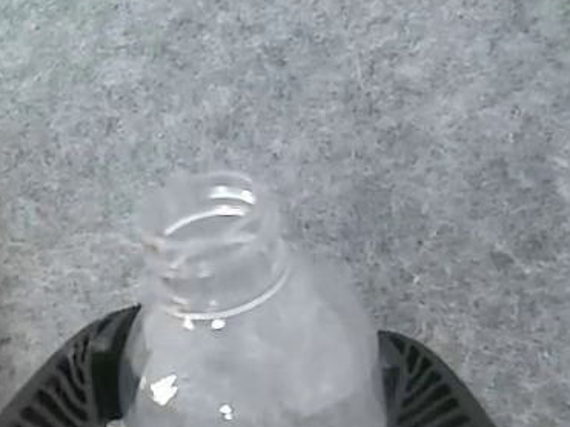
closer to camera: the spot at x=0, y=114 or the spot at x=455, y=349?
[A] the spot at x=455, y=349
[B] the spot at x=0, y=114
[A] the spot at x=455, y=349
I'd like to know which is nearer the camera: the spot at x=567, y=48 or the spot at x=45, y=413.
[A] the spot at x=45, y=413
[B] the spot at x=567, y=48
[A] the spot at x=45, y=413
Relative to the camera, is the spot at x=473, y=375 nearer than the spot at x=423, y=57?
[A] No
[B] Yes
[B] Yes
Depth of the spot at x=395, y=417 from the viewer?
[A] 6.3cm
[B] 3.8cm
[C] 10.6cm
[C] 10.6cm
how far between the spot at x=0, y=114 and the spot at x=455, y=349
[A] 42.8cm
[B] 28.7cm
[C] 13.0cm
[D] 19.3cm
[D] 19.3cm
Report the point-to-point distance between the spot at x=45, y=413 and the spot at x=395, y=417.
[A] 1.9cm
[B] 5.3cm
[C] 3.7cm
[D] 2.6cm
[B] 5.3cm
